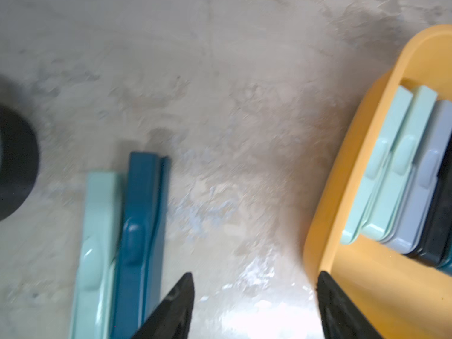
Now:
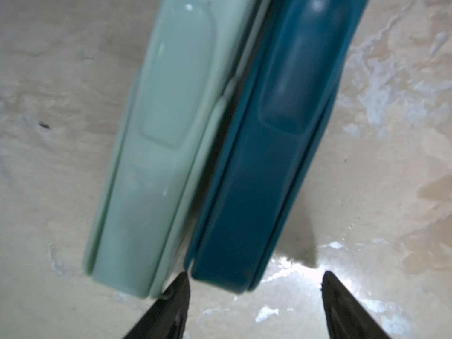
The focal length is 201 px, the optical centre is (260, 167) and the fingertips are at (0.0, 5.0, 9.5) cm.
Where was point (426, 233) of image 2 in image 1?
[248, 272]
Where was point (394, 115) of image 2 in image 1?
[206, 225]
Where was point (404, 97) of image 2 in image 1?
[207, 216]
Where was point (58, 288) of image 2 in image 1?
out of view
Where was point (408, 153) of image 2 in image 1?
[220, 238]
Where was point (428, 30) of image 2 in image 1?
[206, 188]
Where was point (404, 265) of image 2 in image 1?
[245, 295]
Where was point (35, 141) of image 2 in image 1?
[29, 306]
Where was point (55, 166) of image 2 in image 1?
[41, 316]
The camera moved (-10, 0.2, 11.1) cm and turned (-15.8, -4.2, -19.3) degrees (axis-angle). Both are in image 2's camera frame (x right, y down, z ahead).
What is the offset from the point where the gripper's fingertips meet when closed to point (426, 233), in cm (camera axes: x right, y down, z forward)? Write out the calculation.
In image 1: (248, 272)
Lens distortion: small
Corrected for the turn = (248, 272) rotated by (15.8, 4.2, 19.3) degrees = (241, 203)
Shift in x = 241 - 426 = -185 px
Pixels from centre = 241 - 260 = -19 px
Depth = (focal length * move right - pixels from centre * move ahead) / shift = (201 * (-10) - (-19) * 11.1) / (-185) = (-2010 - (-210.9)) / (-185) = -1799.1 / (-185) = 9.7 cm
Right of the camera ≈ 8.1 cm
Down from the camera ≈ 3.0 cm
Offset = (right, down, depth) - fingertips = (8.1, 3.0, 9.7) - (0.0, 5.0, 9.5) = (8.1, -2.0, 0.2) cm
Between the fingers? no
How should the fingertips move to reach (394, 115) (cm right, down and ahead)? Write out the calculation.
In image 1: (206, 225)
Lens distortion: small
Corrected for the turn = (206, 225) rotated by (15.8, 4.2, 19.3) degrees = (216, 151)
Shift in x = 216 - 394 = -178 px
Pixels from centre = 216 - 260 = -44 px
Depth = (focal length * move right - pixels from centre * move ahead) / shift = (201 * (-10) - (-44) * 11.1) / (-178) = (-2010 - (-488.4)) / (-178) = -1521.6 / (-178) = 8.5 cm
Right of the camera = (x - centre x) * depth / focal length = (394 - 260) * 8.5 / 201 = 5.7 cm
Down from the camera = (y - centre y) * depth / focal length = (115 - 167) * 8.5 / 201 = -2.2 cm
Offset = (right, down, depth) - fingertips = (5.7, -2.2, 8.5) - (0.0, 5.0, 9.5) = (5.7, -7.2, -1.0) cm
Between the fingers? no
